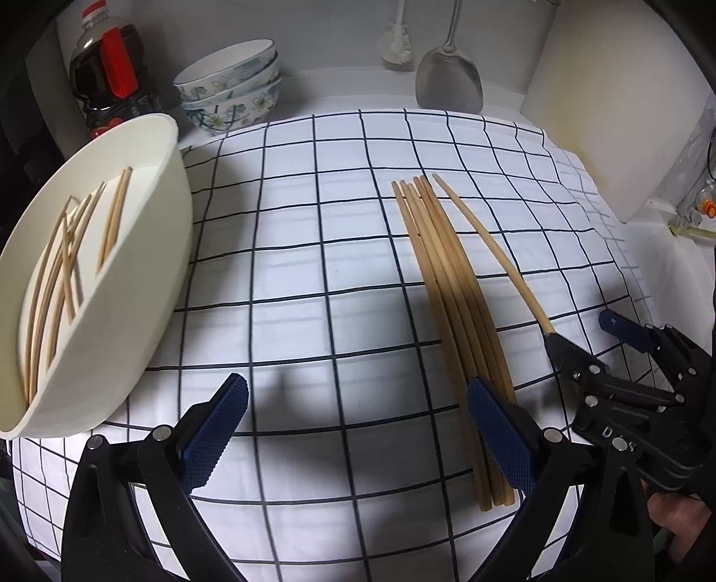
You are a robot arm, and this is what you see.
> Estimate depth: pixel (436, 75). Roughly is fine. Don't use digits.
Twenty-three centimetres.
> which one is more distant pixel (171, 181) or pixel (340, 79)
Pixel (340, 79).
> How much more remote from the camera is pixel (441, 142) than pixel (181, 313)? Roughly is fine. Don't use digits.
Eight centimetres.
> Please tell me the depth of pixel (514, 242) as seen from the camera. Roughly is fine. Don't use digits.
Nineteen centimetres.
